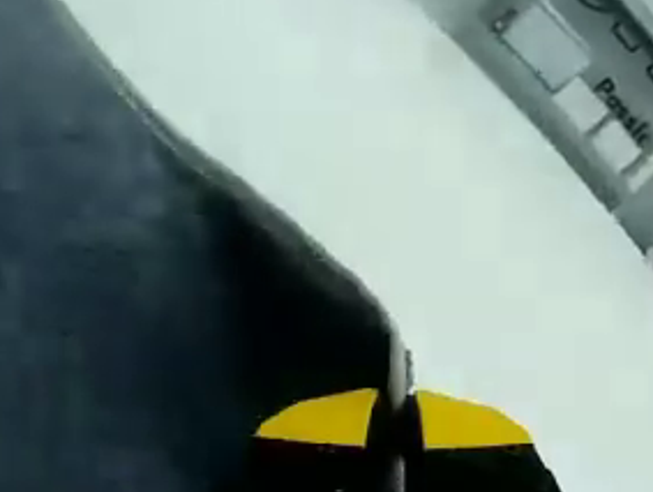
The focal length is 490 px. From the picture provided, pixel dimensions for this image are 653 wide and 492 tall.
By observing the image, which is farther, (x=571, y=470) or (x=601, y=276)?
(x=601, y=276)

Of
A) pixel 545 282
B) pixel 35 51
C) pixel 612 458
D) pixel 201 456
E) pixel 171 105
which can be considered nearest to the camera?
pixel 201 456

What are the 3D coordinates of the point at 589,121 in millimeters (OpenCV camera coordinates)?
(1192, -539, 1938)

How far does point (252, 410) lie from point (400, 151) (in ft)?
0.875

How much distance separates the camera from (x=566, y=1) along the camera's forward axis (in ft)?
6.671

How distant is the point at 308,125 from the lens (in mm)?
309

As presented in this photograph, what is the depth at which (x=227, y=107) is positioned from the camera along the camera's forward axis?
264mm

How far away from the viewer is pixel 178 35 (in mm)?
271

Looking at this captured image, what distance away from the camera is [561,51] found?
1856 millimetres

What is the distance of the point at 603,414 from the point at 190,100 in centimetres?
37.5

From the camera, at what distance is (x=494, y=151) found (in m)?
0.557

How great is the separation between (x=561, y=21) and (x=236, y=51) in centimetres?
202.1

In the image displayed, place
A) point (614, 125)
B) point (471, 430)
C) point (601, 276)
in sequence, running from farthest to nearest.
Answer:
point (614, 125)
point (601, 276)
point (471, 430)

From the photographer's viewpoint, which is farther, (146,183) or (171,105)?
(171,105)

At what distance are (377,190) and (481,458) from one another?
250 mm

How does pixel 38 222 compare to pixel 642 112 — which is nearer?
pixel 38 222

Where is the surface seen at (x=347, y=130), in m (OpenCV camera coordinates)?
(0.014, -0.082, 0.340)

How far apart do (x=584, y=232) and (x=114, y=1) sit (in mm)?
639

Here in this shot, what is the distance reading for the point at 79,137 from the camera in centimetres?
18.1

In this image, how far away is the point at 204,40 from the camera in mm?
287

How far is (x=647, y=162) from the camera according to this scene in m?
1.941

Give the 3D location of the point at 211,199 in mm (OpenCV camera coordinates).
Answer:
(-50, -19, 208)

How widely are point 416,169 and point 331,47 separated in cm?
14.4
